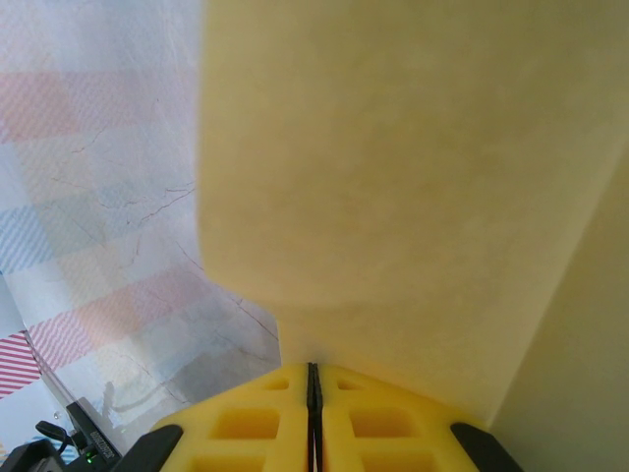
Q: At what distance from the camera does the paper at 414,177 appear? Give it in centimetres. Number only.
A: 5.9
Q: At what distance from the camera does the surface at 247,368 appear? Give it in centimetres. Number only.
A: 11.9
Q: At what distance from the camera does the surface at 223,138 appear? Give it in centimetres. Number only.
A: 8.8
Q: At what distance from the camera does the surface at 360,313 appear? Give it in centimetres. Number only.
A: 7.7
